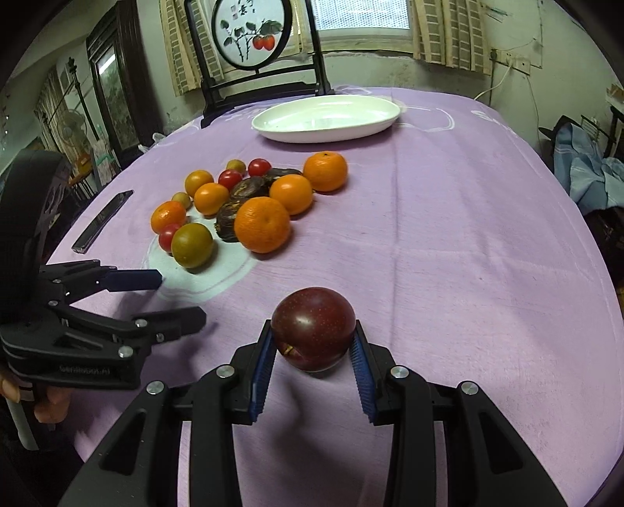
What depth would a depth sensor at the camera report for the point at (384, 301)?
A: 0.15 m B: 0.27 m
A

Is the point at (454, 244) in front of the point at (449, 158), as seen from the camera?
A: No B: Yes
B

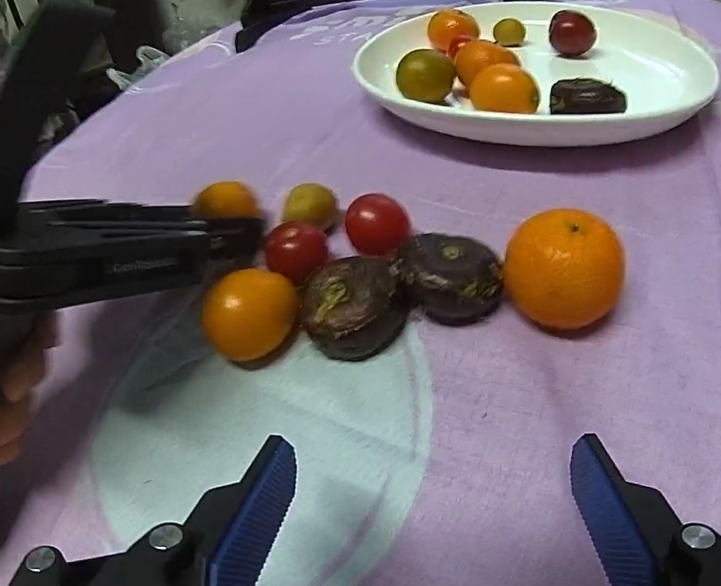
What depth would a depth sensor at the camera report for the point at (251, 221)?
A: 0.03 m B: 0.05 m C: 0.22 m D: 0.11 m
C

Is the point at (461, 219) in front of the point at (337, 533), as seen from the camera?
A: No B: Yes
A

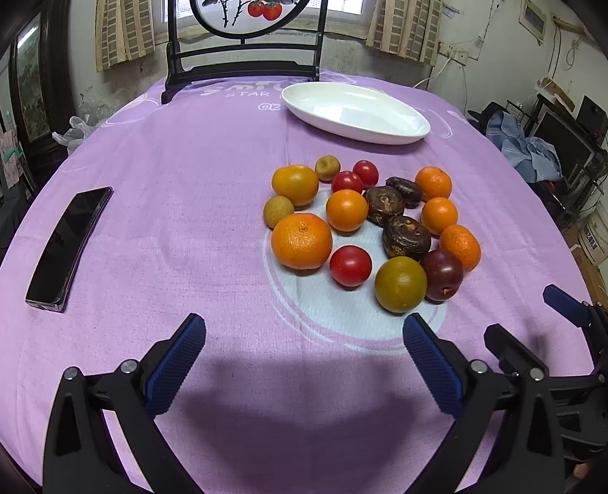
What depth would a depth sensor at the camera report for the point at (233, 207)?
A: 0.46 m B: 0.21 m
B

Is the point at (176, 386) in front of the point at (461, 93), as seen from the camera?
A: Yes B: No
A

